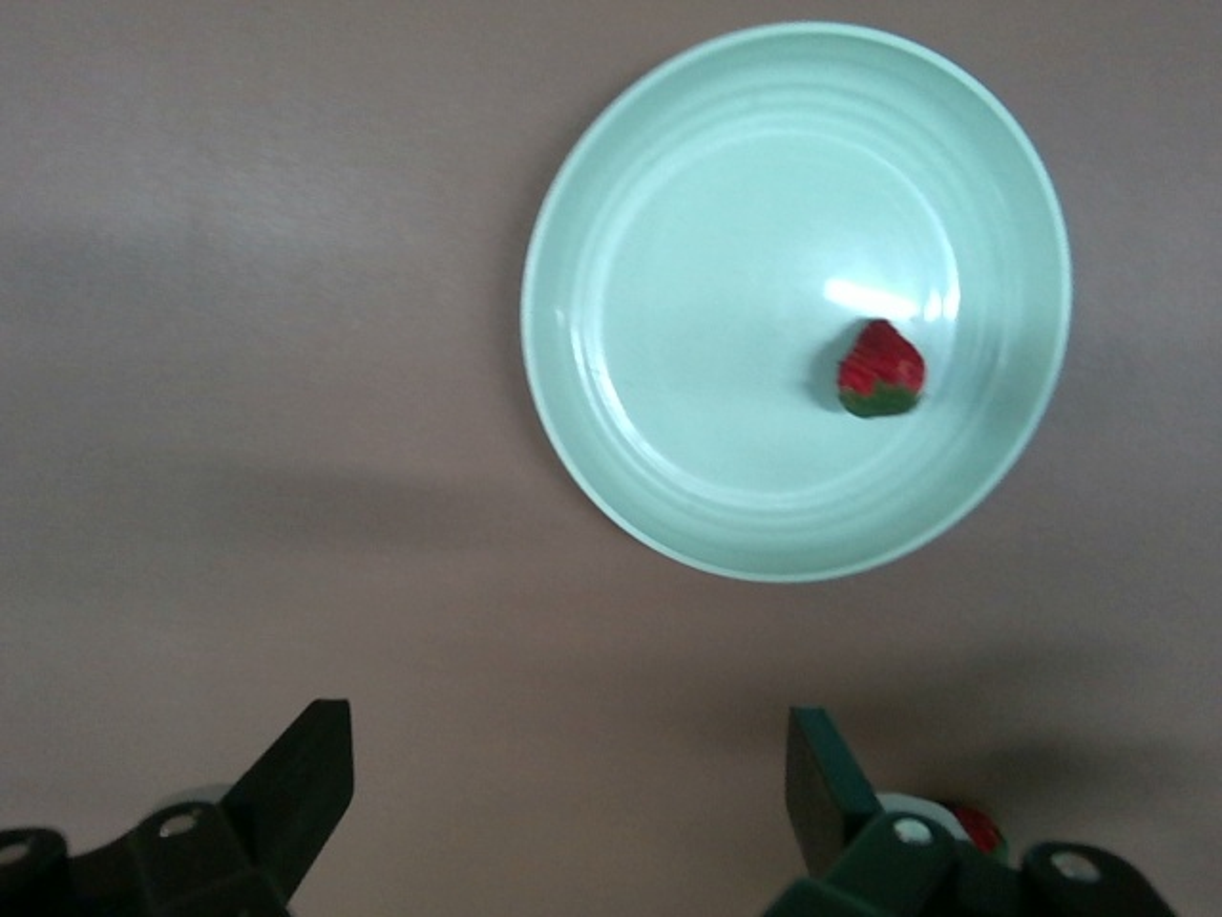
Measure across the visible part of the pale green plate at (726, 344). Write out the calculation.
True span: about 19.7 cm
Edges: (525, 272), (1068, 333)
Apparent span = sqrt((1068 - 525)^2 + (333 - 272)^2) = 546 px
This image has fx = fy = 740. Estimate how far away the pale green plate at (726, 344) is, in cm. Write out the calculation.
Depth = focal length * true span / apparent span = 740 * 19.7 / 546 = 26.7 cm
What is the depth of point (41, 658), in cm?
32.2
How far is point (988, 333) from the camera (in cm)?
28.2
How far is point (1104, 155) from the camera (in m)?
0.28
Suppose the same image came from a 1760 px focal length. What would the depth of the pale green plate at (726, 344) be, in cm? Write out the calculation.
Depth = focal length * true span / apparent span = 1760 * 19.7 / 546 = 63.5 cm
